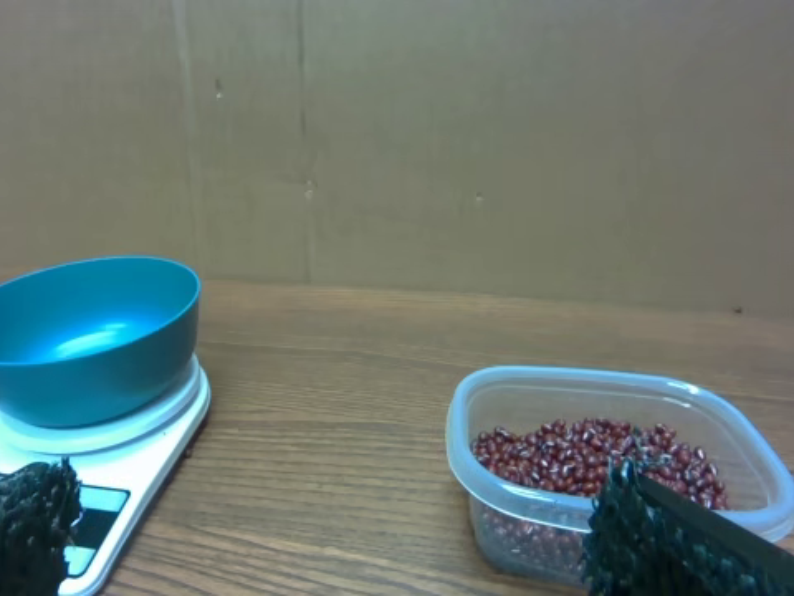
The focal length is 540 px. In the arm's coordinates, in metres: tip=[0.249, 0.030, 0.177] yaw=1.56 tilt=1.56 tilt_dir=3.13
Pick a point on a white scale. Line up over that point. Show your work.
White scale: pixel (124, 452)
Where the gripper would land: below the image
Gap right in the image ≈ -0.144 m
Gap up in the image ≈ 0.201 m
Image right, in the arm's axes = (cos(yaw), sin(yaw)) = (cos(1.56), sin(1.56)) = (0.011, 1.000)
Image up, in the arm's axes = (-sin(yaw), cos(yaw)) = (-1.000, 0.011)
Move = gap right · image right + gap up · image up = -0.144 · (0.011, 1.000) + 0.201 · (-1.000, 0.011) = (-0.203, -0.142) m
Target = tip + move = (0.249, 0.030) + (-0.203, -0.142) = (0.046, -0.112) m
Length of the move = √((-0.203)² + (-0.142)²) = 0.248 m
Lined up before the move (within 0.02 m)? 0.248 ≥ 0.02, so no
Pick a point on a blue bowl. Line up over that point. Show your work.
Blue bowl: pixel (70, 341)
Where the gripper would land: below the image
Gap right in the image ≈ -0.226 m
Gap up in the image ≈ 0.311 m
Image right, in the arm's axes = (cos(yaw), sin(yaw)) = (cos(1.56), sin(1.56)) = (0.011, 1.000)
Image up, in the arm's axes = (-sin(yaw), cos(yaw)) = (-1.000, 0.011)
Move = gap right · image right + gap up · image up = -0.226 · (0.011, 1.000) + 0.311 · (-1.000, 0.011) = (-0.313, -0.223) m
Target = tip + move = (0.249, 0.030) + (-0.313, -0.223) = (-0.064, -0.193) m
Length of the move = √((-0.313)² + (-0.223)²) = 0.384 m
Lined up before the move (within 0.02 m)? 0.384 ≥ 0.02, so no
